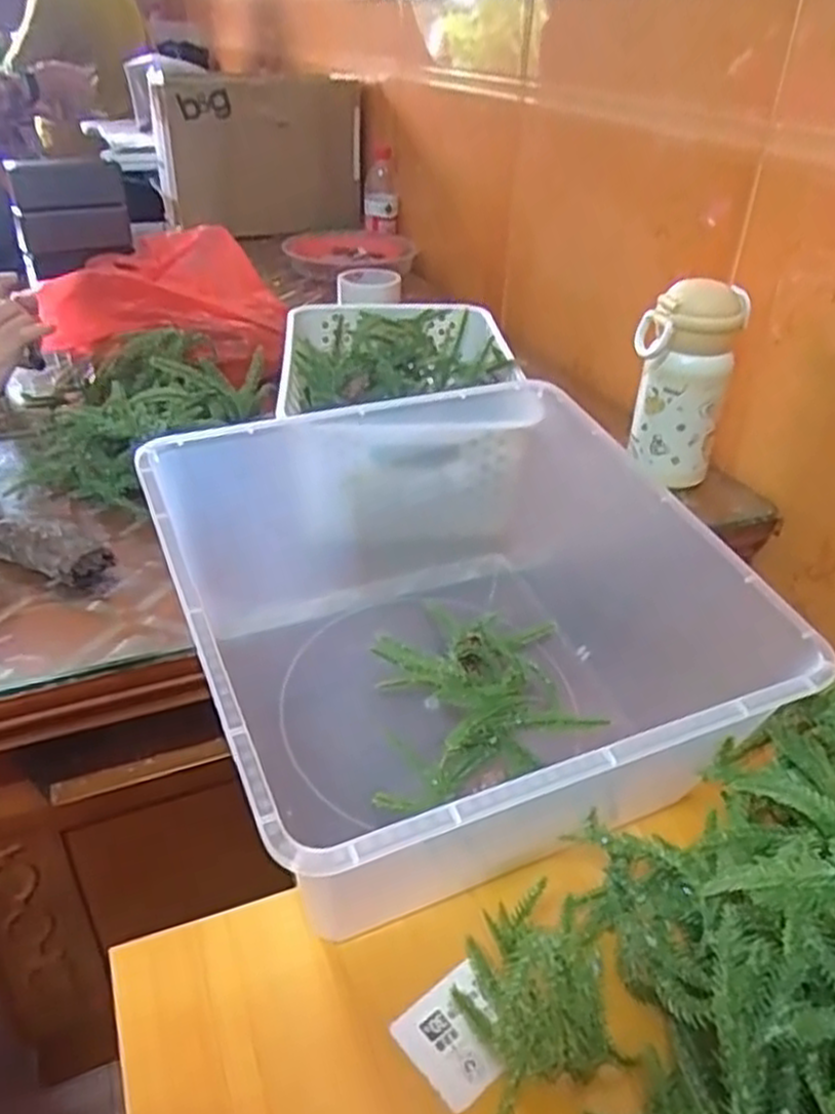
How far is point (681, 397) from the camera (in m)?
0.706
